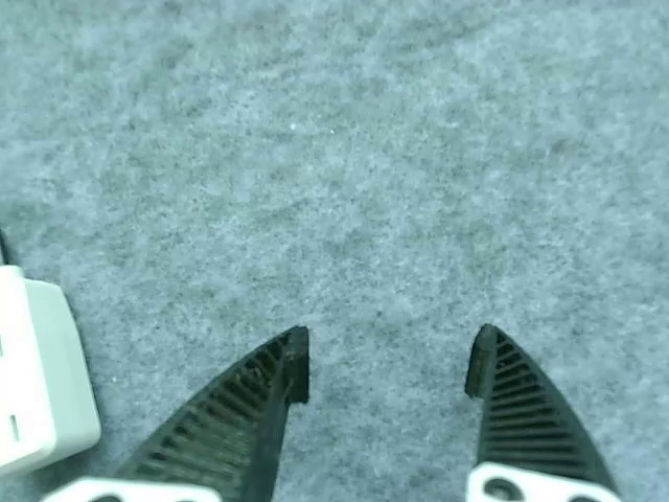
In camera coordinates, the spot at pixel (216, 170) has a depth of 5.7 inches.
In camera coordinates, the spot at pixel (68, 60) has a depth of 6.0 inches.
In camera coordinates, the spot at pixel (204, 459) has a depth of 3.0 inches.
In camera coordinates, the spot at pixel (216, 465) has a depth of 3.0 inches.
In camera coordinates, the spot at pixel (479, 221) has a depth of 5.4 inches.
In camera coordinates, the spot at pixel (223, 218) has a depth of 5.6 inches.
